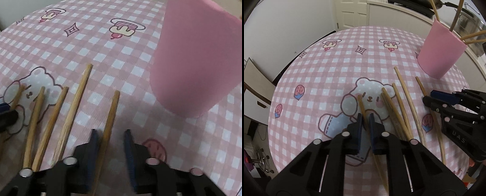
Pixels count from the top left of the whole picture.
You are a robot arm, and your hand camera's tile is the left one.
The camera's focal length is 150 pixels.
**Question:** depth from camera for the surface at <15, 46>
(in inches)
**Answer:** 7.2 inches

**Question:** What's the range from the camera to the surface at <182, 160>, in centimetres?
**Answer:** 11.5 centimetres

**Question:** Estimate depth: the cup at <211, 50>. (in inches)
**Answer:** 2.5 inches

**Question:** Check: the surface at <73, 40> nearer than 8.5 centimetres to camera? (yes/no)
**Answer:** No

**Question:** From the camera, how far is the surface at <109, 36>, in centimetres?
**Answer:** 18.3 centimetres

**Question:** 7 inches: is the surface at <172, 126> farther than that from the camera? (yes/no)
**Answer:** No

